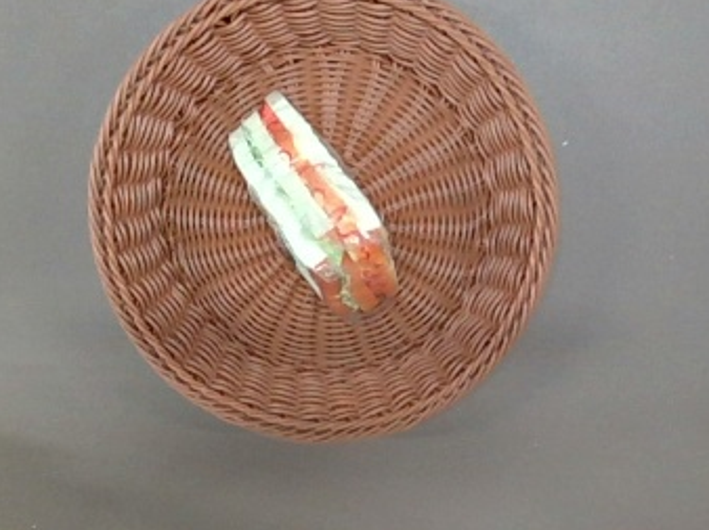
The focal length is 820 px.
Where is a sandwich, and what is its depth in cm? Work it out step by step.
Location: (313, 206)
Opposite edges: (277, 234), (352, 180)
Size in pixels = √((352 − 277)² + (234 − 180)²) = 92 px
Real size ≈ 5.1 cm
Distance = focal length × real size / size in pixels = 820 × 5.1 / 92 = 45.5 cm
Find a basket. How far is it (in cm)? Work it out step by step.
Location: (173, 290)
Opposite edges: (89, 205), (559, 205)
Size in pixels = 559 − 89 = 470 px
Real size ≈ 29.2 cm
Distance = focal length × real size / size in pixels = 820 × 29.2 / 470 = 50.9 cm
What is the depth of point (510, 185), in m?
0.52
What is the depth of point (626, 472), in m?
0.60
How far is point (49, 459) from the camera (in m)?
0.61
